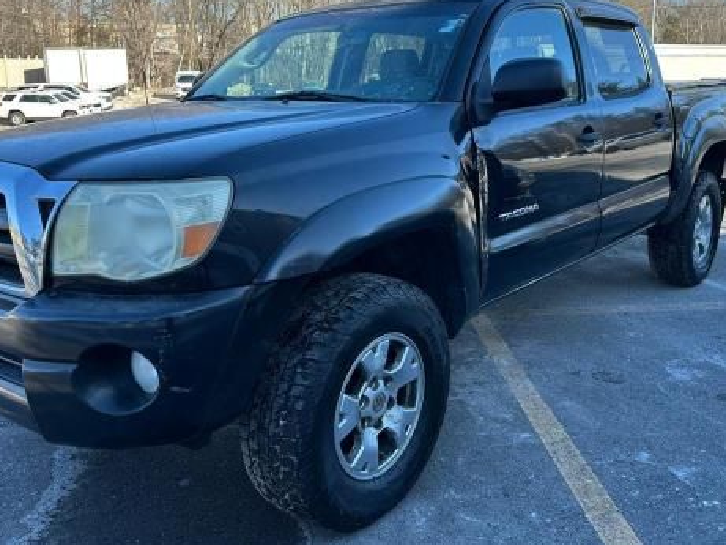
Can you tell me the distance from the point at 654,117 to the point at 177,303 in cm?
343

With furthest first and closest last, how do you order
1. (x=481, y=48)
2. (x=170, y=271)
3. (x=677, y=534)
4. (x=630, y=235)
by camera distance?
(x=630, y=235) > (x=481, y=48) > (x=677, y=534) > (x=170, y=271)

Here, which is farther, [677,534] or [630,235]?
[630,235]

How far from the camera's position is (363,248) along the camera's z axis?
2.50 metres

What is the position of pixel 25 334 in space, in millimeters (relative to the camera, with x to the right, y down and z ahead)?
(-932, 170, 2177)

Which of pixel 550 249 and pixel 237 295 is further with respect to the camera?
pixel 550 249

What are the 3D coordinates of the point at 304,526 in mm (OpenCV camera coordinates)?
(-204, 898, 2764)

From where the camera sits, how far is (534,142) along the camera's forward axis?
3343 millimetres

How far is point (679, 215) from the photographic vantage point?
16.6 feet

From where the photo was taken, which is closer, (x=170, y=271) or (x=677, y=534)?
(x=170, y=271)

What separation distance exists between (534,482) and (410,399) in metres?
0.62

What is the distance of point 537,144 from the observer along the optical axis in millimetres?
3364

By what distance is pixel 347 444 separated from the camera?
8.78 feet

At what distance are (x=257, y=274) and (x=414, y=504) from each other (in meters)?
1.19

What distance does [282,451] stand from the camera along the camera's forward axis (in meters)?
2.38

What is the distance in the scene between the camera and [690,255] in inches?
207

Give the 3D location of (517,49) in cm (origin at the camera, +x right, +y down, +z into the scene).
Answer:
(72, -104, 346)

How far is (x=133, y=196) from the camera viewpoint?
2.15 metres

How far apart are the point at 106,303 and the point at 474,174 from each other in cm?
152

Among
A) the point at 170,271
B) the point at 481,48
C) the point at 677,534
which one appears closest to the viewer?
the point at 170,271

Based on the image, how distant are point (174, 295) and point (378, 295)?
71cm

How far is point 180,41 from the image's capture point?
67.9 meters

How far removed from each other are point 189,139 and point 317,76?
1208 millimetres
